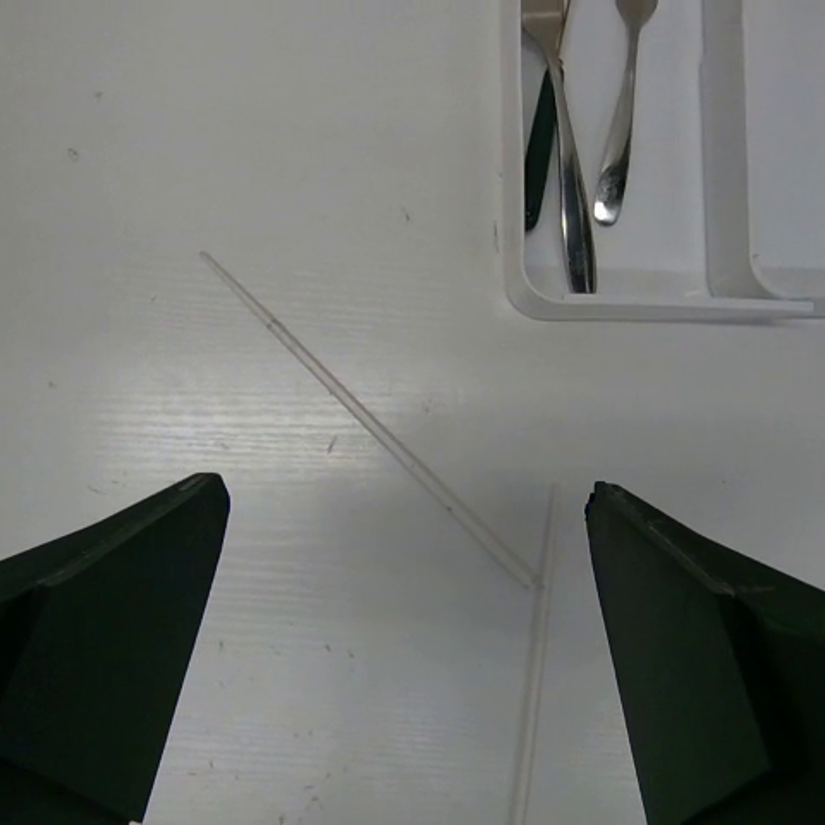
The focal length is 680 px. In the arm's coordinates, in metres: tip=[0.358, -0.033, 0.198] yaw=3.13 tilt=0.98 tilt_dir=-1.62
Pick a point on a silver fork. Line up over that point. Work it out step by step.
Silver fork: at (580, 274)
Spot straight below the gripper: (397, 487)
Error right in the image ≈ 0.090 m
Error up in the image ≈ 0.108 m
Image right, in the arm's axes = (cos(yaw), sin(yaw)) = (cos(3.13), sin(3.13)) = (-1.000, 0.012)
Image up, in the arm's axes = (-sin(yaw), cos(yaw)) = (-0.012, -1.000)
Move = error right × image right + error up × image up = 0.090 × (-1.000, 0.012) + 0.108 × (-0.012, -1.000) = (-0.091, -0.107) m
New position = tip + move = (0.358, -0.033) + (-0.091, -0.107) = (0.267, -0.140) m
Distance to move = √((-0.091)² + (-0.107)²) = 0.140 m
Lined up already (within 0.02 m)? 0.140 ≥ 0.02, so no
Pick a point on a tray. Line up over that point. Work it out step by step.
Tray: at (770, 207)
Spot straight below the gripper: (397, 487)
Error right in the image ≈ 0.188 m
Error up in the image ≈ 0.145 m
Image right, in the arm's axes = (cos(yaw), sin(yaw)) = (cos(3.13), sin(3.13)) = (-1.000, 0.012)
Image up, in the arm's axes = (-sin(yaw), cos(yaw)) = (-0.012, -1.000)
Move = error right × image right + error up × image up = 0.188 × (-1.000, 0.012) + 0.145 × (-0.012, -1.000) = (-0.190, -0.143) m
New position = tip + move = (0.358, -0.033) + (-0.190, -0.143) = (0.168, -0.176) m
Distance to move = √((-0.190)² + (-0.143)²) = 0.238 m
Lined up already (within 0.02 m)? 0.238 ≥ 0.02, so no
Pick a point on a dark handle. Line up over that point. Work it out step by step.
Dark handle: at (538, 153)
Spot straight below the gripper: (397, 487)
Error right in the image ≈ 0.067 m
Error up in the image ≈ 0.166 m
Image right, in the arm's axes = (cos(yaw), sin(yaw)) = (cos(3.13), sin(3.13)) = (-1.000, 0.012)
Image up, in the arm's axes = (-sin(yaw), cos(yaw)) = (-0.012, -1.000)
Move = error right × image right + error up × image up = 0.067 × (-1.000, 0.012) + 0.166 × (-0.012, -1.000) = (-0.069, -0.165) m
New position = tip + move = (0.358, -0.033) + (-0.069, -0.165) = (0.289, -0.198) m
Distance to move = √((-0.069)² + (-0.165)²) = 0.179 m
Lined up already (within 0.02 m)? 0.179 ≥ 0.02, so no
